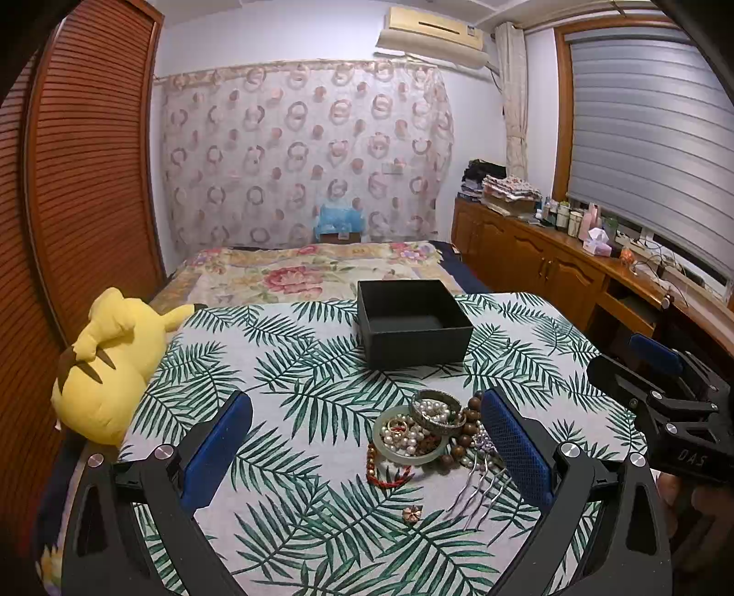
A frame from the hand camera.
Question: Which is the far one, the spot at pixel (423, 516) or the spot at pixel (408, 214)? Format: JSON
Answer: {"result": "spot at pixel (408, 214)"}

Question: Estimate the real-world distance between the spot at pixel (423, 516) and the spot at pixel (380, 199). Answer in m. Format: JSON
Answer: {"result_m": 2.19}

Question: what's the real distance the spot at pixel (408, 214) to the spot at pixel (353, 211)
Answer in m. Format: JSON
Answer: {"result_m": 0.46}

Question: quick q: the spot at pixel (468, 230) under 3.3 m from the cam? Format: JSON
Answer: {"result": true}

Question: How far is the spot at pixel (353, 211) from where the picture was taken? Answer in m. Format: JSON
Answer: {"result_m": 2.10}

